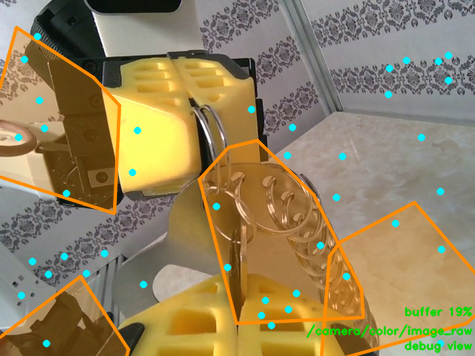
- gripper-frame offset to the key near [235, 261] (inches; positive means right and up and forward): 0.0, 0.7, -0.3
